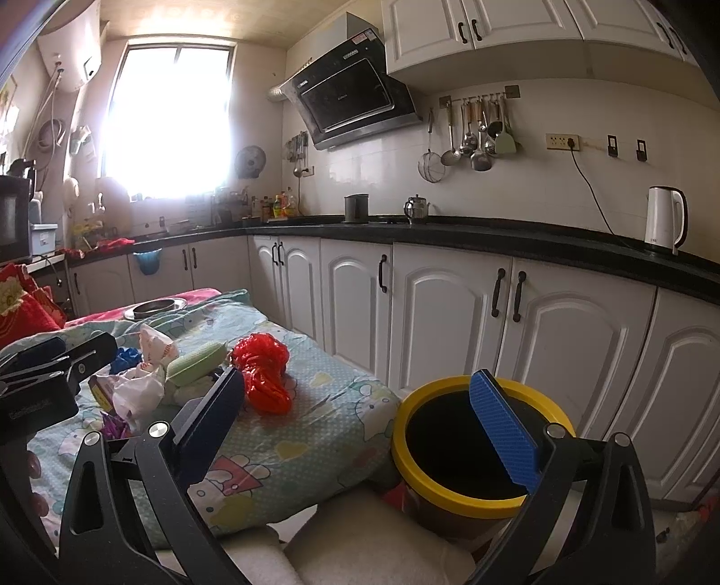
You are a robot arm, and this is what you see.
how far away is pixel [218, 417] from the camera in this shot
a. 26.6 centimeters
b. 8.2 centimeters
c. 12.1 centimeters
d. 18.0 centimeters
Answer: b. 8.2 centimeters
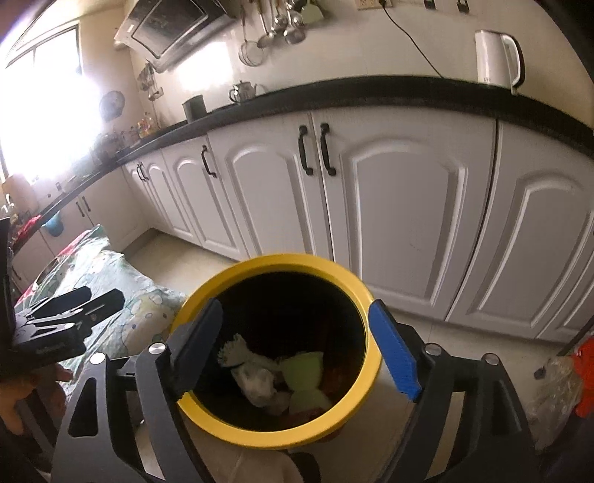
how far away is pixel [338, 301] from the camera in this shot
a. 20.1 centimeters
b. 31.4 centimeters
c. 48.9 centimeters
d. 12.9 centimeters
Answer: b. 31.4 centimeters
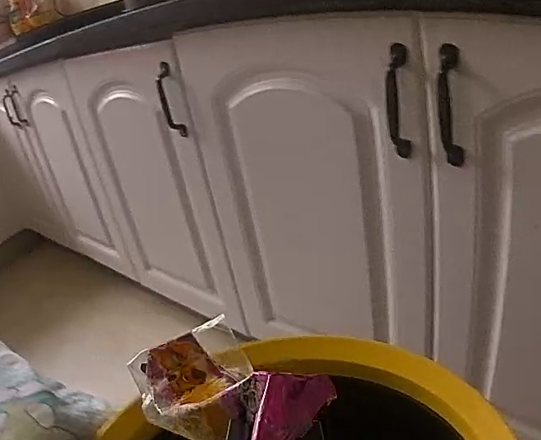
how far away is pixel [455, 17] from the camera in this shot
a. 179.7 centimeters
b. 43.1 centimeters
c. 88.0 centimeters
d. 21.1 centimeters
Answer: b. 43.1 centimeters
